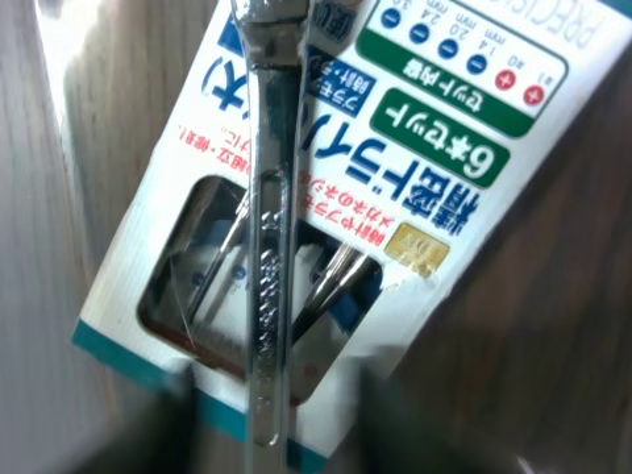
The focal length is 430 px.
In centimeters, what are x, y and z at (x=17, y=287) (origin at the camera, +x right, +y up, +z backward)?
(-10.0, -1.7, -13.2)

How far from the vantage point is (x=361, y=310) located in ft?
0.304

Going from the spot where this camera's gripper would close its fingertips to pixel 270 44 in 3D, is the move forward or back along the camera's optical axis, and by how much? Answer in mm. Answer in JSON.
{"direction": "back", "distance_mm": 18}

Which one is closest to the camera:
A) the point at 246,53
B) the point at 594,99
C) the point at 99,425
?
the point at 246,53

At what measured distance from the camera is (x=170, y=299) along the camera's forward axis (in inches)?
3.97

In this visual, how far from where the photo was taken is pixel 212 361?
10.3 centimetres

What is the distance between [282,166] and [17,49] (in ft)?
0.306

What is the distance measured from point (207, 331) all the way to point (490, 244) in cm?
8.0

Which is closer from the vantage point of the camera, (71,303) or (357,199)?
(357,199)

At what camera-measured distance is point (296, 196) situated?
0.084 metres

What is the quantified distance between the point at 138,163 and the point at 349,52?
0.234 ft

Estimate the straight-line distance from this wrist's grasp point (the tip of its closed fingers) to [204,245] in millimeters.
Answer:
36

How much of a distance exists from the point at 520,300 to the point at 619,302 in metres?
0.026

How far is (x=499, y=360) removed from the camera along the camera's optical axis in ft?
0.438

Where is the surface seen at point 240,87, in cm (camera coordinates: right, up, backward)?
(-1.6, 3.0, -8.5)

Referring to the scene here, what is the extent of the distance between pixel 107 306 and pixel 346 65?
0.255ft

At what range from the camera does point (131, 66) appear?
113 millimetres

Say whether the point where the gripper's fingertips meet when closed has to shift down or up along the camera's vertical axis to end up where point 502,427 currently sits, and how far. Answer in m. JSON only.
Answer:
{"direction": "down", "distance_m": 0.025}

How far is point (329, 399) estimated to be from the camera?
99 millimetres

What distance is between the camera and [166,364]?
4.02 inches

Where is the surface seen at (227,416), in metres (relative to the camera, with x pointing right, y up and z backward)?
(-0.022, -0.045, -0.104)

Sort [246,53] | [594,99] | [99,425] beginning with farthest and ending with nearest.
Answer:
[99,425] → [594,99] → [246,53]

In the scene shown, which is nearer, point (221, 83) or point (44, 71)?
point (221, 83)

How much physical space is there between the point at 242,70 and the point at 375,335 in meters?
0.062

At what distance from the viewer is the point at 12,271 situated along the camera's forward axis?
131 mm

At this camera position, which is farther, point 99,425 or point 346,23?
point 99,425

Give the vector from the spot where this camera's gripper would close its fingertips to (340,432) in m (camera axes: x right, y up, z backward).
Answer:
(0.016, -0.012, -0.007)
